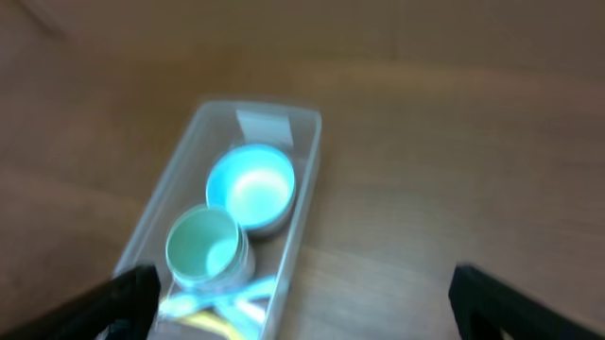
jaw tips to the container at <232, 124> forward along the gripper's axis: 39.6cm
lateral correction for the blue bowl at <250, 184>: left
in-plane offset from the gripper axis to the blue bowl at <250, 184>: 7.4cm to the left, then 13.7cm down
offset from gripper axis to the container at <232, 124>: 10.9cm to the left, then 6.6cm down
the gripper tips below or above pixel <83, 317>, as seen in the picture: above
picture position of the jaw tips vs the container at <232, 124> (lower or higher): lower
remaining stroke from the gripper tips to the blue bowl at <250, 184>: 32.6cm
